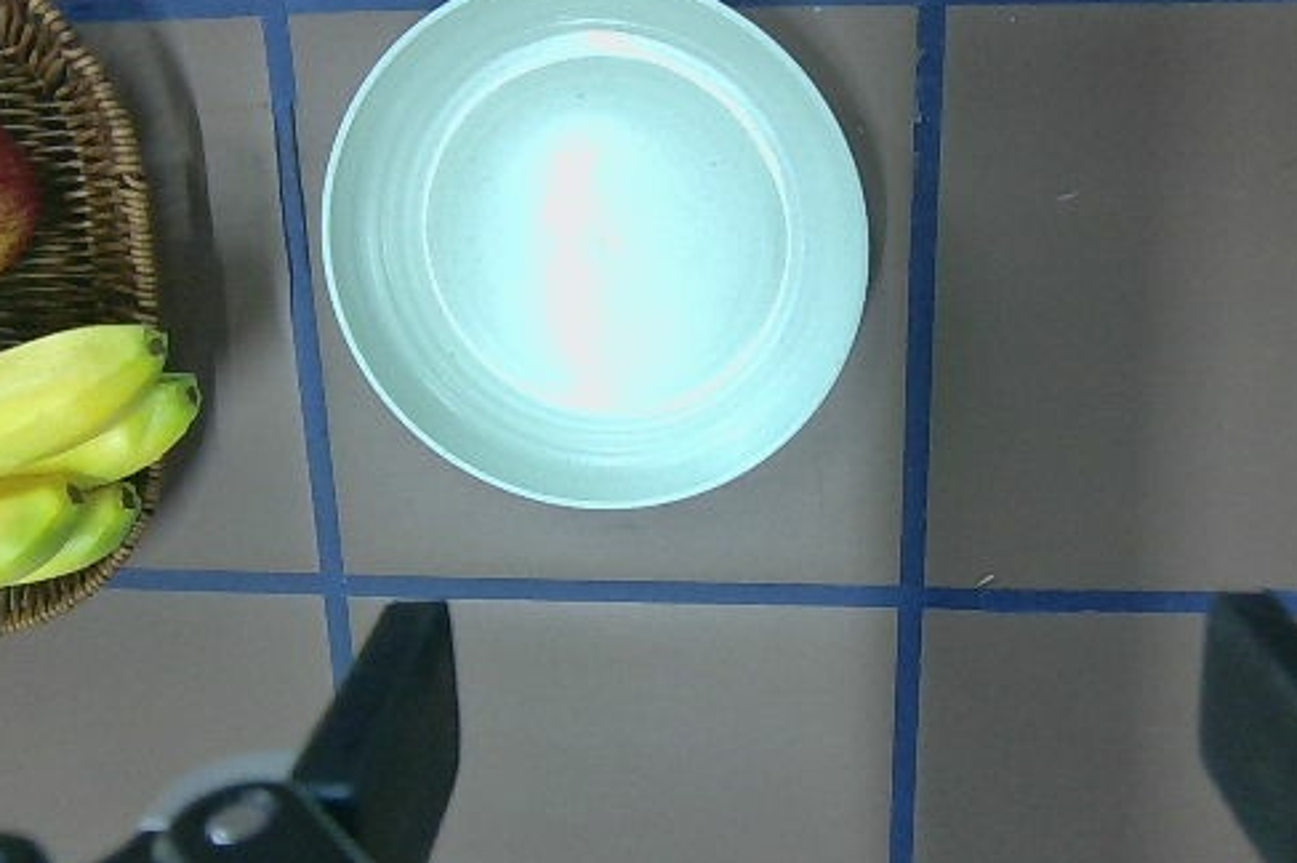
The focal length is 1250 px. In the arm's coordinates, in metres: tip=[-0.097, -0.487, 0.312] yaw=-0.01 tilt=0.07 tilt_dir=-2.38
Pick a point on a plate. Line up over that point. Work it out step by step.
Plate: pixel (597, 233)
Going straight down, the gripper lands at: (831, 215)
Gap right in the image ≈ -0.086 m
Gap up in the image ≈ -0.008 m
Image right, in the arm's axes = (cos(yaw), sin(yaw)) = (cos(-0.01), sin(-0.01)) = (1.000, -0.010)
Image up, in the arm's axes = (-sin(yaw), cos(yaw)) = (0.010, 1.000)
Move = gap right × image right + gap up × image up = -0.086 × (1.000, -0.010) + (-0.008) × (0.010, 1.000) = (-0.086, -0.007) m
New position = tip + move = (-0.097, -0.487) + (-0.086, -0.007) = (-0.183, -0.494) m
Length of the move = √((-0.086)² + (-0.007)²) = 0.086 m
Already lined up (within 0.02 m)? 0.086 ≥ 0.02, so no
